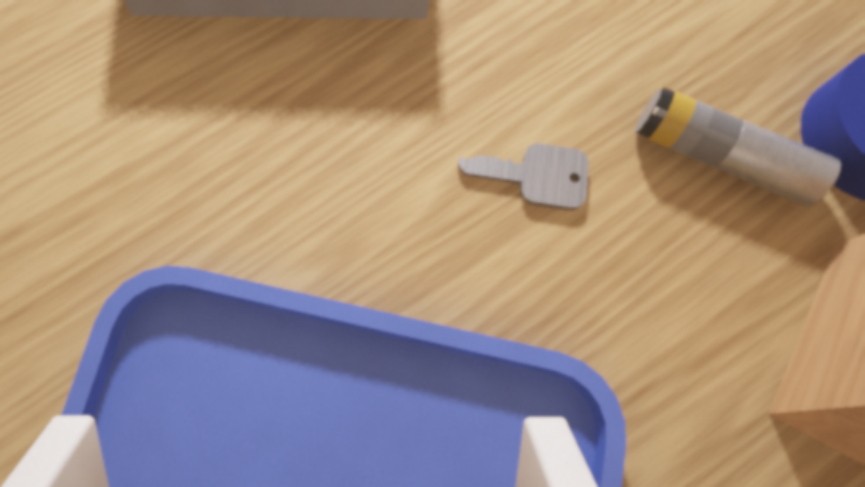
- sideways offset of the battery from fingertips: right by 13.9 cm
- the tray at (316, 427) or the key nearest fingertips: the tray
- side shift to align with the surface at (178, 360): left by 5.3 cm
- sideways offset of the surface at (487, 305) from fingertips: right by 5.2 cm
- forward gap from the fingertips along the gripper's axis to the battery: 12.3 cm
- the battery vertical misalignment, end effector frame: up by 3.0 cm
